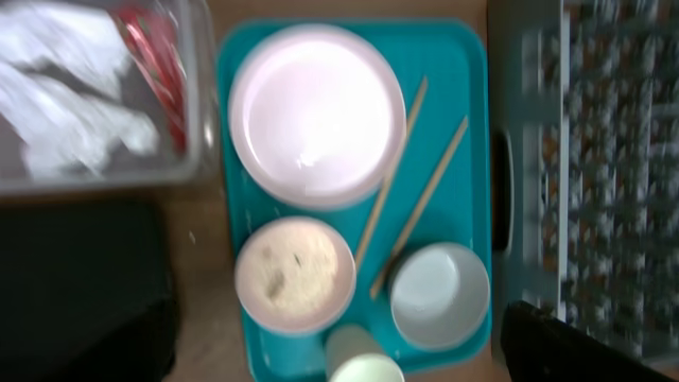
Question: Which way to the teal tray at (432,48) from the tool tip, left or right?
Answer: Right.

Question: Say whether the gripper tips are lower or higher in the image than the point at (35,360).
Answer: Higher.

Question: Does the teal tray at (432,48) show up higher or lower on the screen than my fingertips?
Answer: Higher.

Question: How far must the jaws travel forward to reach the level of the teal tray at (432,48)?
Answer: 358 mm.

